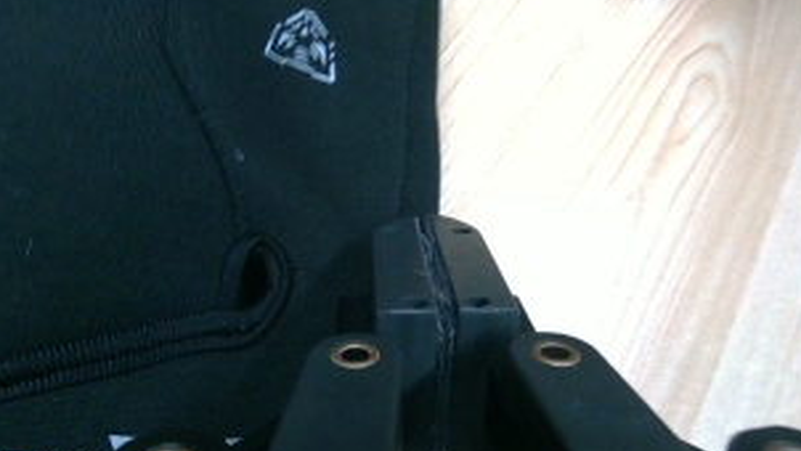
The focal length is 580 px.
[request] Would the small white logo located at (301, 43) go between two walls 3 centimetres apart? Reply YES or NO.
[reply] YES
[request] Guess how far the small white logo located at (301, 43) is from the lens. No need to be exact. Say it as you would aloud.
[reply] Thirteen centimetres
